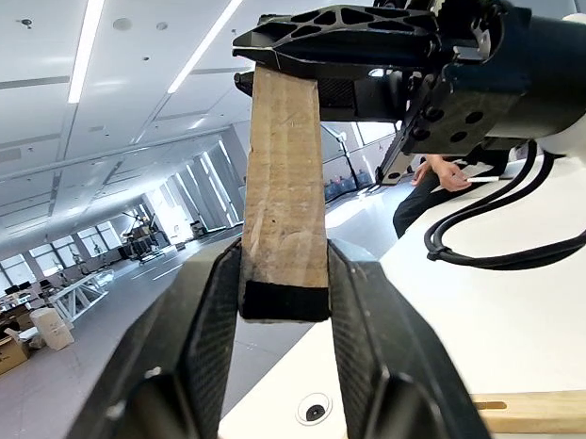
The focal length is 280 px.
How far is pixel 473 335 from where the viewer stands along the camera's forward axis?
0.433m

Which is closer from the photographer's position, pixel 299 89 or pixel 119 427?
pixel 119 427

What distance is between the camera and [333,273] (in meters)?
0.088

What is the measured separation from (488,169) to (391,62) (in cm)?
115.9

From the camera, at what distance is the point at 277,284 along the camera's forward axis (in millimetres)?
93

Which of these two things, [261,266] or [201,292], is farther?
[261,266]

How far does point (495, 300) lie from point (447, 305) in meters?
0.075

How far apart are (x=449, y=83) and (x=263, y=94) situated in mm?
73

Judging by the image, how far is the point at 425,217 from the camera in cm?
100.5

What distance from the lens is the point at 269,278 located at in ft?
0.305

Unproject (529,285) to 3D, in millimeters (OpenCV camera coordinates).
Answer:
(404, 114, 487)

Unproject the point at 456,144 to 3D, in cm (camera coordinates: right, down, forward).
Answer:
(7.9, -3.6, 14.0)

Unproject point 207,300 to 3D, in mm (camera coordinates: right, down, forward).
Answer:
(-19, 18, 63)

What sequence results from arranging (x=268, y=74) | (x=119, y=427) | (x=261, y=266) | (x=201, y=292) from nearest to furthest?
(x=119, y=427) → (x=201, y=292) → (x=261, y=266) → (x=268, y=74)

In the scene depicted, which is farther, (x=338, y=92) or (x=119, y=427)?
(x=338, y=92)

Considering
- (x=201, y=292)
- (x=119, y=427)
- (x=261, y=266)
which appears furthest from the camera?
(x=261, y=266)

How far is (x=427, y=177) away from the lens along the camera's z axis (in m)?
1.128

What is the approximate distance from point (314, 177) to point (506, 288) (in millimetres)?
559

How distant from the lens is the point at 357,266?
73 millimetres

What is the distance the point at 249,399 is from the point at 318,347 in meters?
0.157

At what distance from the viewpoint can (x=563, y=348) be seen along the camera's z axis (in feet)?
1.165

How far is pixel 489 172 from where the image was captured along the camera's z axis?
1.061m

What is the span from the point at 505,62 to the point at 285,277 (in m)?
0.122
